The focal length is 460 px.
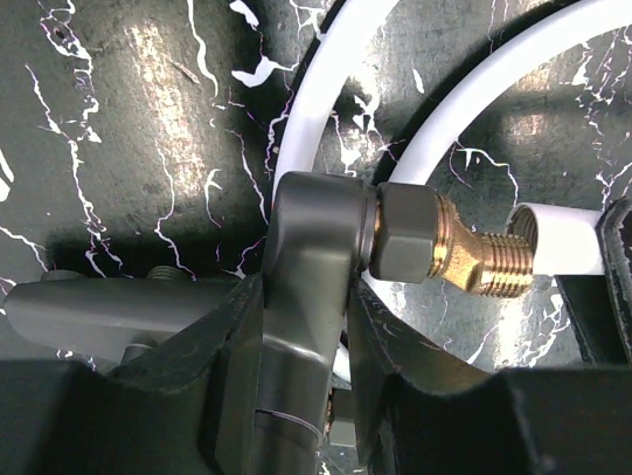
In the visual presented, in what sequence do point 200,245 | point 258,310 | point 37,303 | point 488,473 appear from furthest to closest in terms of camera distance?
1. point 200,245
2. point 37,303
3. point 258,310
4. point 488,473

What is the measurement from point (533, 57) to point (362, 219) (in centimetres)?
9.8

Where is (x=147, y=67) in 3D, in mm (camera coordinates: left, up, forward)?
(60, 60, 159)

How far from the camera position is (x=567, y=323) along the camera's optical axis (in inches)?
10.36

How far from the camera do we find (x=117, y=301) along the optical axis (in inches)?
6.64

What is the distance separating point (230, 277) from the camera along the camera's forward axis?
0.214 metres

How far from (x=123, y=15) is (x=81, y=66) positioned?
24 millimetres

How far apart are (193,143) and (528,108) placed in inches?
5.38

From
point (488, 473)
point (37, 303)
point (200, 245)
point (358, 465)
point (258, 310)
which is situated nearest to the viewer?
point (488, 473)

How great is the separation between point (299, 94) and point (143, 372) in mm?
121

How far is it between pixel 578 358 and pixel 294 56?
0.250 metres

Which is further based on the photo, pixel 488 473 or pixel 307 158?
pixel 307 158

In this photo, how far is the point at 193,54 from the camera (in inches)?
6.23

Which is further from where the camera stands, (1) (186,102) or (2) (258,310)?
(1) (186,102)

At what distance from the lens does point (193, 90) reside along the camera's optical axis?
0.165m

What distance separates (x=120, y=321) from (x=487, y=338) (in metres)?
0.196

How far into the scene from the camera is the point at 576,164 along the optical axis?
0.204m

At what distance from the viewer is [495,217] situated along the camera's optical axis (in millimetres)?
214

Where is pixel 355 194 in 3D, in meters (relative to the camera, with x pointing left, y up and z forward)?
(-0.011, 0.012, 0.126)

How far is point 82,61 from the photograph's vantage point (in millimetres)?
155

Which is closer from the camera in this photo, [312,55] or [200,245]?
[312,55]

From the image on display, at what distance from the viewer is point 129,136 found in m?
0.171

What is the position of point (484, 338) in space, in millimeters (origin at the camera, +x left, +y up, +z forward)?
(-95, -57, 260)
